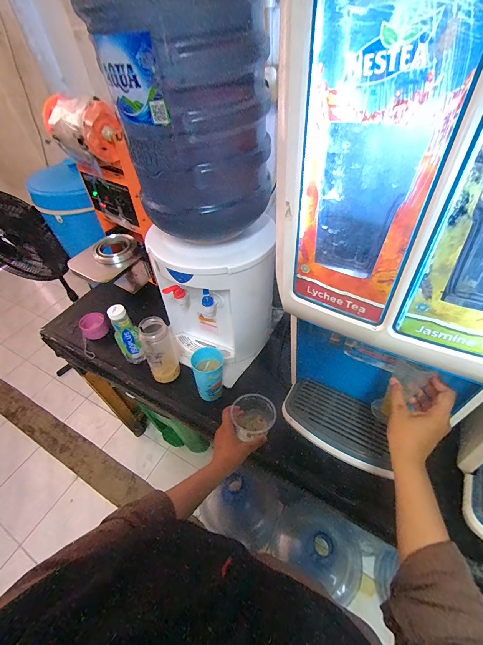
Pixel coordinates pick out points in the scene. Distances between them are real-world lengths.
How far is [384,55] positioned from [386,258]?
0.484 ft

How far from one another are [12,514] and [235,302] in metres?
1.561

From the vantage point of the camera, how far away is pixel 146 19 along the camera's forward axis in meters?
0.322

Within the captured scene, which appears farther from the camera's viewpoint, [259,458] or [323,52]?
[259,458]

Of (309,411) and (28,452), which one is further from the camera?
(28,452)

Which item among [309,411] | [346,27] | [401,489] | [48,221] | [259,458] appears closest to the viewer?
[346,27]

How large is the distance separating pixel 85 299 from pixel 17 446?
3.780ft

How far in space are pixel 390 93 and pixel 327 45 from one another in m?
0.057

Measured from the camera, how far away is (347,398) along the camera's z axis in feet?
1.936

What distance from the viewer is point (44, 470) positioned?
1.455 metres

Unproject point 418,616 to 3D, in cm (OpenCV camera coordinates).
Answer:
(17.3, 28.8, 28.1)

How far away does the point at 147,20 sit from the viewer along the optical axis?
32.3cm

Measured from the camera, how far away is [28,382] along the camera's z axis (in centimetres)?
185.5

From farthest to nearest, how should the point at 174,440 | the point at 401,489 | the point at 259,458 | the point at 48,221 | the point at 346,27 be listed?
the point at 174,440, the point at 48,221, the point at 259,458, the point at 401,489, the point at 346,27

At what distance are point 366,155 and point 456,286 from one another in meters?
0.137

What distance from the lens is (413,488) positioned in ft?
1.185

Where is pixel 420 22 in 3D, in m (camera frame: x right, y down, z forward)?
(0.107, -0.179, 0.172)

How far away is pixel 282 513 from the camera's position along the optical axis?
918mm

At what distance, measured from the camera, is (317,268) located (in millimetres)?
325

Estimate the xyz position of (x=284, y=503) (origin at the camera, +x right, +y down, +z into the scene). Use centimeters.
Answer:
(14.0, 58.4, 92.8)

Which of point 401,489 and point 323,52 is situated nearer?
point 323,52

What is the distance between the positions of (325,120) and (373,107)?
37 millimetres

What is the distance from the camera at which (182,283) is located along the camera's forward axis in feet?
2.020
